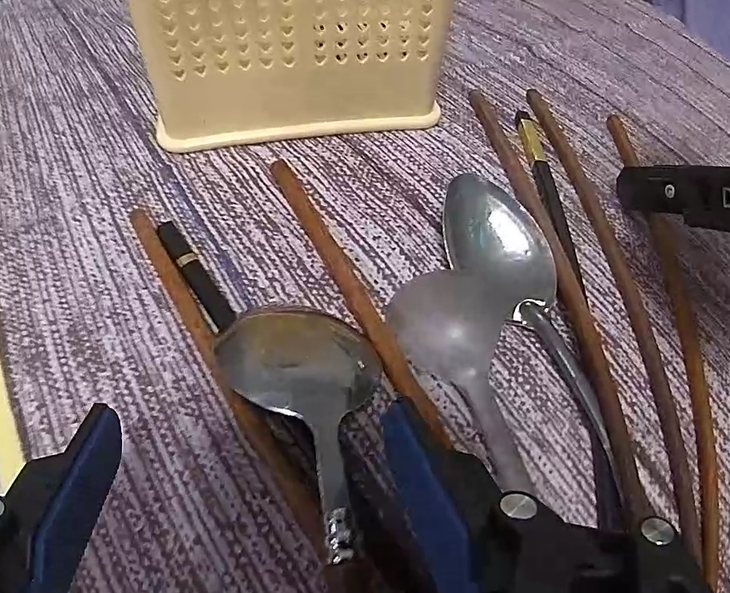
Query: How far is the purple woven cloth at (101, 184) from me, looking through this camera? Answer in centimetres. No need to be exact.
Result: 19
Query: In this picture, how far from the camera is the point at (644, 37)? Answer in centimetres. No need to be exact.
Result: 35
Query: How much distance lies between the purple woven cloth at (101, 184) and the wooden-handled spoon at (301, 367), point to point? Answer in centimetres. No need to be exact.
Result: 13
